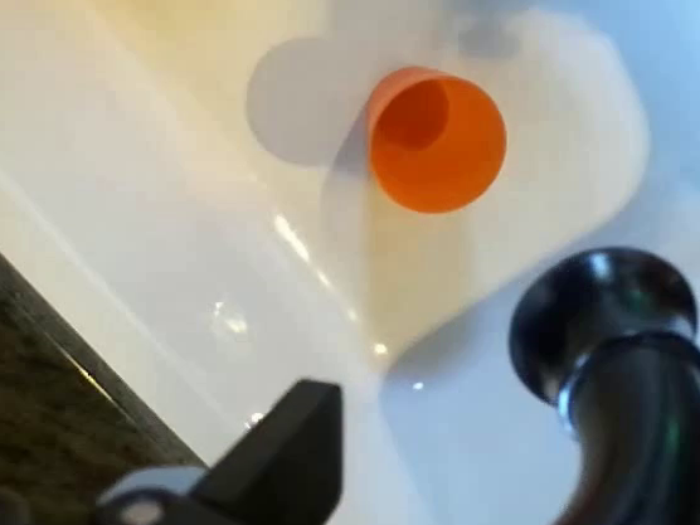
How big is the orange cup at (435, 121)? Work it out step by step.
True size ≈ 7.8 cm
Edge pixels: (431, 69), (442, 211)
Size in the image = sqrt((442 - 431)^2 + (211 - 69)^2) = 142 px
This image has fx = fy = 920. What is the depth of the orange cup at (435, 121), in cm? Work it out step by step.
Distance = focal length * true size / size in the image = 920 * 7.8 / 142 = 50.5 cm
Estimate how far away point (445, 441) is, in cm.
57.8
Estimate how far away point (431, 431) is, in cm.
58.7
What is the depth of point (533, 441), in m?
0.55
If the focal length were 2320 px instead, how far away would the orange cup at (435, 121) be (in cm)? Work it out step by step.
Distance = focal length * true size / size in the image = 2320 * 7.8 / 142 = 127.4 cm
